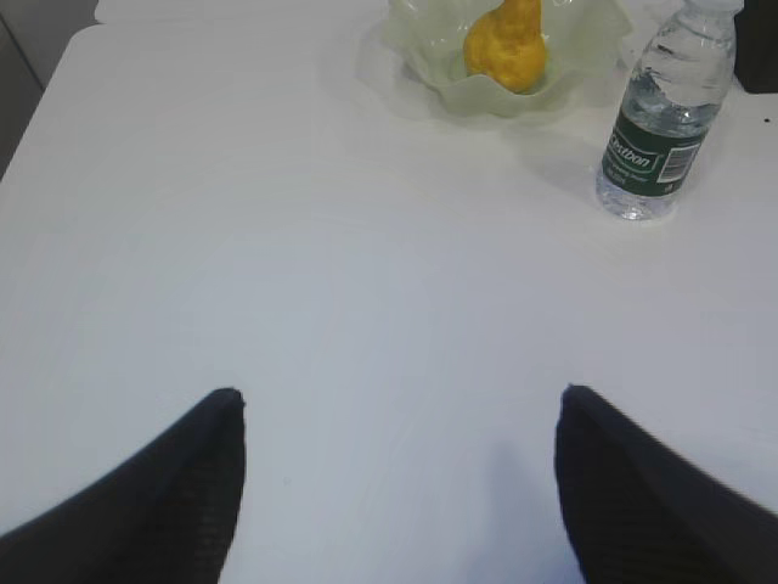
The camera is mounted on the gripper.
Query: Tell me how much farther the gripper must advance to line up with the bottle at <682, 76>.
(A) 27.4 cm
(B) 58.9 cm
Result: A
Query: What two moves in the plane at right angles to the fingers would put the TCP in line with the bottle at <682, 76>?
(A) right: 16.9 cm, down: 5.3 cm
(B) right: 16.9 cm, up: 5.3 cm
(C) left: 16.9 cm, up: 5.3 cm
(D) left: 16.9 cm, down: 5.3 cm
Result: B
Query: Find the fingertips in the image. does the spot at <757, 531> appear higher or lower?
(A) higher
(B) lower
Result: B
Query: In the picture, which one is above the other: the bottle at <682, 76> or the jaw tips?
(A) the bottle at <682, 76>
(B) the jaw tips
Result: A
